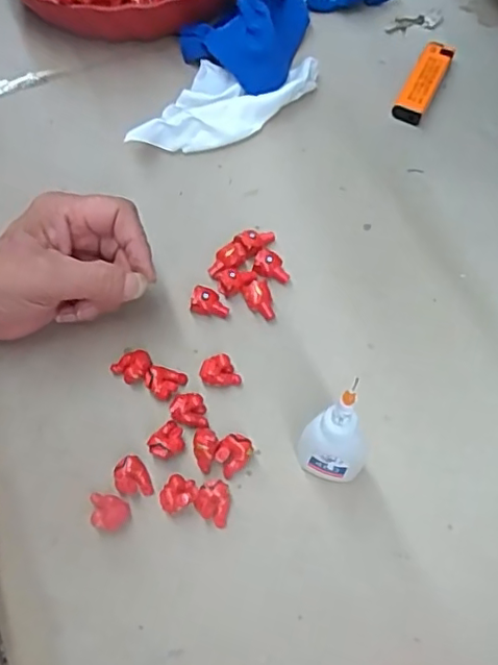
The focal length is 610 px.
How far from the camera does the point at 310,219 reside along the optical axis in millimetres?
423

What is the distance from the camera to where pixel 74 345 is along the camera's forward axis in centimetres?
38.3

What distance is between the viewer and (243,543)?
328 mm

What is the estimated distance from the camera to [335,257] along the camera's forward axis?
0.41m

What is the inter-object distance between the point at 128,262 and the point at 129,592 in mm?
180

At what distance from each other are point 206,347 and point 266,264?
0.07m

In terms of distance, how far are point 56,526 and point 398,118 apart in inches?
14.65

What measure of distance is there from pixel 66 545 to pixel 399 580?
17.8 cm

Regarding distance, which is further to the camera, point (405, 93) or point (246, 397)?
point (405, 93)

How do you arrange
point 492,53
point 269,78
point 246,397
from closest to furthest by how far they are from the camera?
point 246,397
point 269,78
point 492,53

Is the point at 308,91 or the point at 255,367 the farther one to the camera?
the point at 308,91

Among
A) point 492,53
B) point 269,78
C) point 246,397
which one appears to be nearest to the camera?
point 246,397

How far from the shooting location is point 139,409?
1.188 ft

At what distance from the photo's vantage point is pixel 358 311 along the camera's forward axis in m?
0.39

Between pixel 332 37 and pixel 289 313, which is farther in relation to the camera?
pixel 332 37

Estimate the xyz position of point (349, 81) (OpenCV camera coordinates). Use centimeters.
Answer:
(7.8, -19.6, 48.3)

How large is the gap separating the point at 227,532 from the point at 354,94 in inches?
13.46

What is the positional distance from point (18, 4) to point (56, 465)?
15.73 inches

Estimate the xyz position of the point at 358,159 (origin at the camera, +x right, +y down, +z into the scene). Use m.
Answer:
(0.079, -0.124, 0.445)

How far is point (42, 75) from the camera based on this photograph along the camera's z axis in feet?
1.60

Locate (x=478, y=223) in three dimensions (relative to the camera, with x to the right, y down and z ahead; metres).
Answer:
(0.157, -0.074, 0.425)

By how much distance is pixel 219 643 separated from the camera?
0.30 meters

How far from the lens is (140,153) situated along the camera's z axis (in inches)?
17.40
